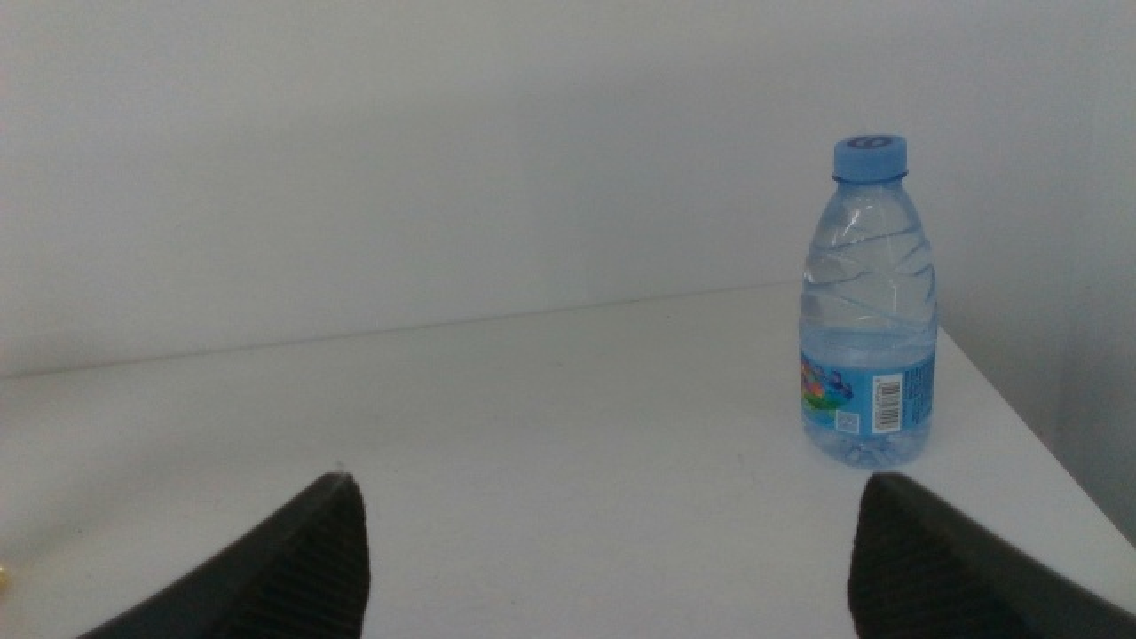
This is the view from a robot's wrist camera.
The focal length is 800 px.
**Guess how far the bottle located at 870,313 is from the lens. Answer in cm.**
37.9

